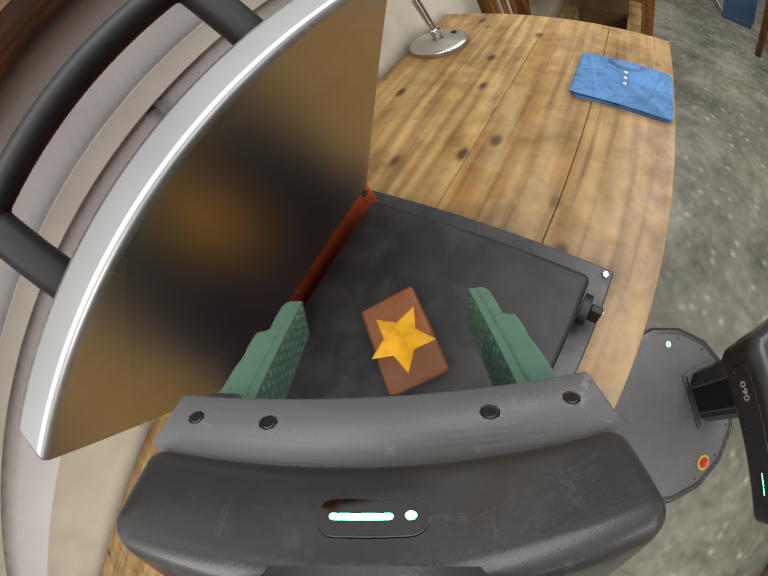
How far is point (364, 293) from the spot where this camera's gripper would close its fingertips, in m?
0.254

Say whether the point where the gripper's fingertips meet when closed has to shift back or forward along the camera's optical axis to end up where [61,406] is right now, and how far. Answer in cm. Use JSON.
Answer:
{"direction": "back", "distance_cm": 7.7}

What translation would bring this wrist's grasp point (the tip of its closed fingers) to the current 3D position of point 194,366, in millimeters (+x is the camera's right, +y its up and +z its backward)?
(-146, -48, -55)

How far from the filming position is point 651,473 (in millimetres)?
615

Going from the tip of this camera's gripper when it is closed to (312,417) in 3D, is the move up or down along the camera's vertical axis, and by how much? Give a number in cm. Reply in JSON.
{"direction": "down", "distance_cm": 1.7}

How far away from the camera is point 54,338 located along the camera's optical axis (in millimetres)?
85

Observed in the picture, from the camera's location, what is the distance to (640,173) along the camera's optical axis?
0.393m

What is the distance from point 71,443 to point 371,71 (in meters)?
0.300

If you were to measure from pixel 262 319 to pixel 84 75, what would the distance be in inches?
11.16

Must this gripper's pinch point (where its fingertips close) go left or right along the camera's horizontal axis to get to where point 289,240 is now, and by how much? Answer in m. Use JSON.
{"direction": "left", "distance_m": 0.084}

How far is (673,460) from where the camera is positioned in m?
0.596

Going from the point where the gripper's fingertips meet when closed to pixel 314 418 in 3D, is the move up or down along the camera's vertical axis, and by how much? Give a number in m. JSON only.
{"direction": "down", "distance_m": 0.018}

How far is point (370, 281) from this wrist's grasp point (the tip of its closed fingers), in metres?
0.258

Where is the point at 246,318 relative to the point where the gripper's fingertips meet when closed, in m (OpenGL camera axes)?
(-0.127, -0.016, -0.119)

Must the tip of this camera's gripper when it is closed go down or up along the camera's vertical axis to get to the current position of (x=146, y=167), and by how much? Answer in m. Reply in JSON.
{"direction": "up", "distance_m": 0.059}

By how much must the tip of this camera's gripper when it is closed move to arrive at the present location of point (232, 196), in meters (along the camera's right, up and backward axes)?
(-0.080, 0.060, 0.009)

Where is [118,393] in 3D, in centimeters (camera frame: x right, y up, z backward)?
(-14.2, -5.6, -13.0)

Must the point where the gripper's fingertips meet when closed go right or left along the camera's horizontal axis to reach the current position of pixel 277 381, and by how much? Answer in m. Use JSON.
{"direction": "left", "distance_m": 0.041}

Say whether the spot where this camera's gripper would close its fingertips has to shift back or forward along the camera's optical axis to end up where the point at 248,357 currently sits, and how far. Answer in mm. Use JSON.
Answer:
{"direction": "back", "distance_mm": 47}

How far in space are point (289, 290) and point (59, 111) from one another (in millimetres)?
309
